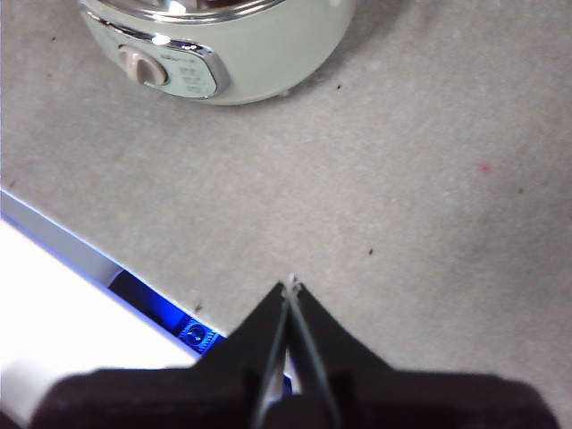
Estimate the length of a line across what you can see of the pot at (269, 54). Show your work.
True size ≈ 19.6 cm
Opposite edges: (104, 52), (332, 52)
Apparent size = 332 − 104 = 228 px
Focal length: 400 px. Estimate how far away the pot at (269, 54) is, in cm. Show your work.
Distance from the camera = focal length × true size ÷ apparent size = 400 × 19.6 ÷ 228 = 34.4 cm
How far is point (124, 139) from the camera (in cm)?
39.9
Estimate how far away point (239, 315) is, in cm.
36.1
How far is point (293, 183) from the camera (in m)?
0.384
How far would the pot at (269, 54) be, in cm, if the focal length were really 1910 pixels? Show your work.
Distance from the camera = focal length × true size ÷ apparent size = 1910 × 19.6 ÷ 228 = 164.2 cm
